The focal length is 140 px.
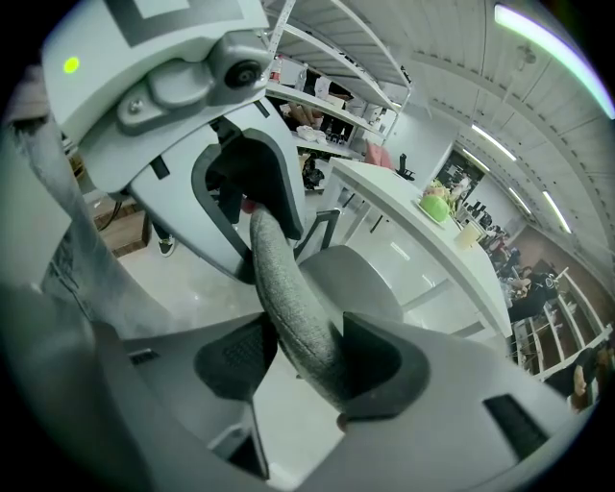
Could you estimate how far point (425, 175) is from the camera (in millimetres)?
3975

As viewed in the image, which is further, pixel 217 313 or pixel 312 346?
pixel 217 313

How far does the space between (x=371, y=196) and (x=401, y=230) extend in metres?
0.14

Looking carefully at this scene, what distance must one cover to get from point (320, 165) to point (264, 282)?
1.79m

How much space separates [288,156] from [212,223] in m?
0.07

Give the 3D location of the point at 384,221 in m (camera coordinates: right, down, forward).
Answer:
(1.118, -0.302, 2.003)

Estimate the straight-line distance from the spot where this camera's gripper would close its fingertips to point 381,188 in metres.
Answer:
0.41

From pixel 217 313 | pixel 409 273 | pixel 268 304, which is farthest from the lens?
pixel 409 273

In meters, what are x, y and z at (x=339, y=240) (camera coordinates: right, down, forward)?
(0.299, -0.010, 1.425)

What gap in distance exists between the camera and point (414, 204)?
0.41 m

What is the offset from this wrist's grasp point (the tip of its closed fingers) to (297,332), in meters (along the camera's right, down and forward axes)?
(0.000, -0.002, -0.033)

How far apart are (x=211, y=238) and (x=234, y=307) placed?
856 mm

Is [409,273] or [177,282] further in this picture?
[409,273]

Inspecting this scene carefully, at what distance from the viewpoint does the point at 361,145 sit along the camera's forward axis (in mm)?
1922

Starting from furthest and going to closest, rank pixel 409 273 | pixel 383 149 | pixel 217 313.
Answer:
pixel 383 149
pixel 409 273
pixel 217 313

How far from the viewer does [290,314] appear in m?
0.08

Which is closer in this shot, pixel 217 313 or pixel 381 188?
pixel 381 188

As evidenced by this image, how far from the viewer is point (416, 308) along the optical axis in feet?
3.58

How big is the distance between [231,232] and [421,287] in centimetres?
182.9

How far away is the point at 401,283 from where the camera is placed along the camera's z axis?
1260 millimetres

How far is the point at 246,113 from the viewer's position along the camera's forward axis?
0.07 metres

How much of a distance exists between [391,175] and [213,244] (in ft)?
2.66

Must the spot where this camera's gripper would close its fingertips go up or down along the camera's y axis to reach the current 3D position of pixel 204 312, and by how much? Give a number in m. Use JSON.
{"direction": "down", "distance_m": 0.345}

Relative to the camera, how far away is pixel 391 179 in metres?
0.57

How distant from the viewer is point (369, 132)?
2.01 m

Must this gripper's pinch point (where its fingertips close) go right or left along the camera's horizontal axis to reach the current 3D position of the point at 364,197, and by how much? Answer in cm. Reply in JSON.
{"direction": "right", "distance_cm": 19.0}

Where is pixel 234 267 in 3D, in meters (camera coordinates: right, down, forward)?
(-0.045, 0.016, 0.081)
